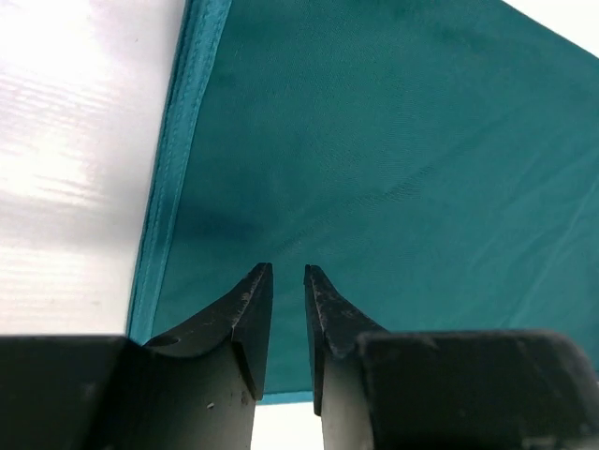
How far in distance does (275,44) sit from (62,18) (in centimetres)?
6.8

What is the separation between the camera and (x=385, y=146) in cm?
17.1

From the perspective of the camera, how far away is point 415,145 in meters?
0.18

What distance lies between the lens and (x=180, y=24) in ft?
0.40

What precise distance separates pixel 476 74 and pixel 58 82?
17.0 centimetres

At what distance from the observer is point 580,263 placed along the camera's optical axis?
0.27 m

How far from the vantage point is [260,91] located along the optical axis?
0.14 metres

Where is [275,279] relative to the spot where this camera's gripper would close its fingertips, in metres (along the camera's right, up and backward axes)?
(-0.007, -0.008, -0.034)

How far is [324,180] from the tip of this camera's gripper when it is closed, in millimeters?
46

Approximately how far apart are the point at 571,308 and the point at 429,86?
243 mm

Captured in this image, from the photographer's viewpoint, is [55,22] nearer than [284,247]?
Yes

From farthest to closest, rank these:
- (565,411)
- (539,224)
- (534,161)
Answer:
(539,224) → (534,161) → (565,411)

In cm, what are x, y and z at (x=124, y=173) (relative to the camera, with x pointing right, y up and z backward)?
(-6.8, 2.1, -13.8)

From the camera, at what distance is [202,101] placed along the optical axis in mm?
135

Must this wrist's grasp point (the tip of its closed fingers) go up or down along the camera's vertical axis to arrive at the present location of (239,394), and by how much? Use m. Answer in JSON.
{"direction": "down", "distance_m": 0.022}

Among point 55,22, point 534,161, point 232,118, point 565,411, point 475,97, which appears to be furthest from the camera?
point 534,161

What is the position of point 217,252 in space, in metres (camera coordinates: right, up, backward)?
(-0.038, -0.010, -0.165)

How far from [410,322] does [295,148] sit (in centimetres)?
14.3

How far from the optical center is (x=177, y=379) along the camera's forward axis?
4.7 centimetres

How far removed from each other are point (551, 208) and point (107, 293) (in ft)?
0.84

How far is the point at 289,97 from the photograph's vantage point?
0.481 ft

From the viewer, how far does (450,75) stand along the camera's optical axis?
0.17m

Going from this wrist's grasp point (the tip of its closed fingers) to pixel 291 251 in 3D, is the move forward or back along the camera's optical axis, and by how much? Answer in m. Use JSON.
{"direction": "forward", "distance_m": 0.030}

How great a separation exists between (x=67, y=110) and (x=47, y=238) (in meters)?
0.05

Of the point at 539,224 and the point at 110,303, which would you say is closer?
the point at 110,303

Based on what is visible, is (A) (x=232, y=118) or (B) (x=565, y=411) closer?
(B) (x=565, y=411)

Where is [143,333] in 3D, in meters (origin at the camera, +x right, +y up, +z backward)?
(-0.074, -0.048, -0.170)
